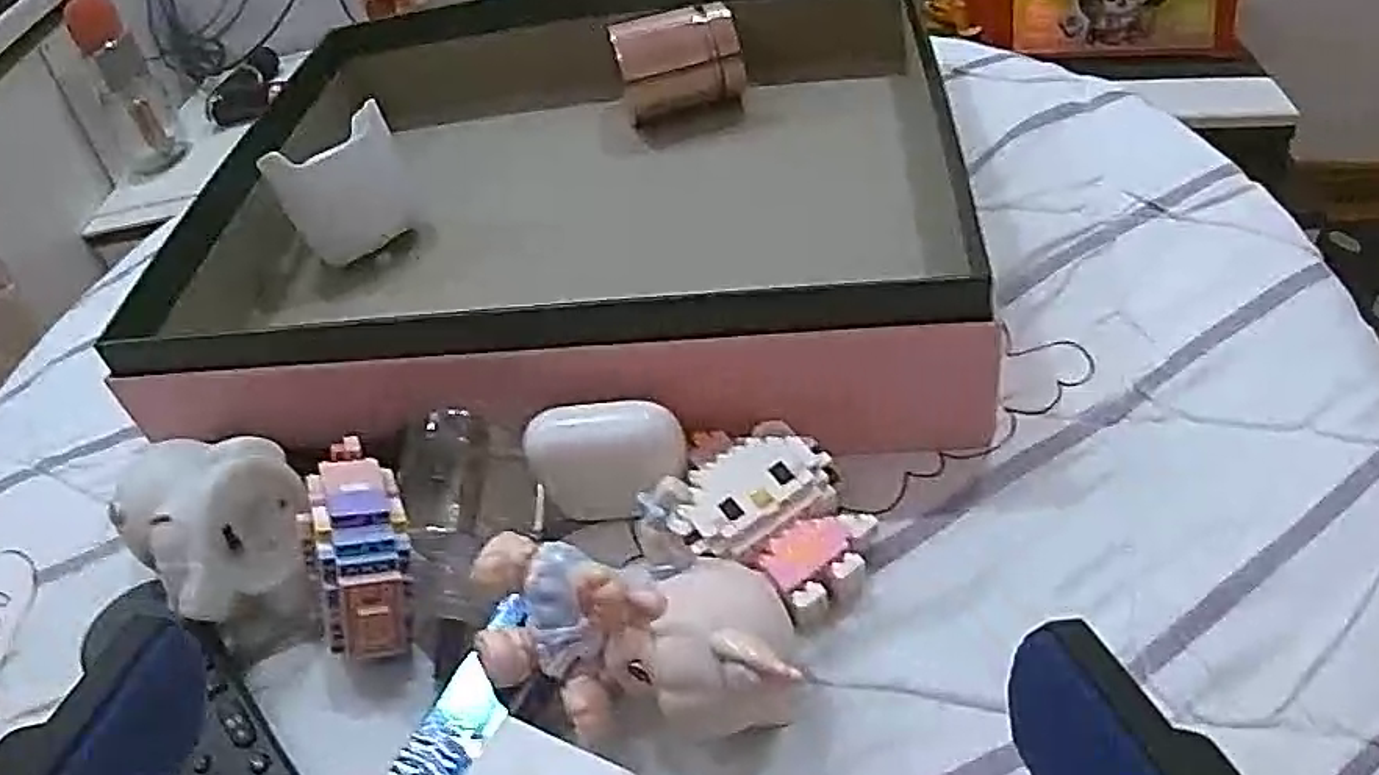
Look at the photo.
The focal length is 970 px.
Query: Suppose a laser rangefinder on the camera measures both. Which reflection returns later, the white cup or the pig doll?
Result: the white cup
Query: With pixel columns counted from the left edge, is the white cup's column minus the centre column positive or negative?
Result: negative
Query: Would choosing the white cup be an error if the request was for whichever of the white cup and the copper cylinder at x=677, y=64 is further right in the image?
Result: yes
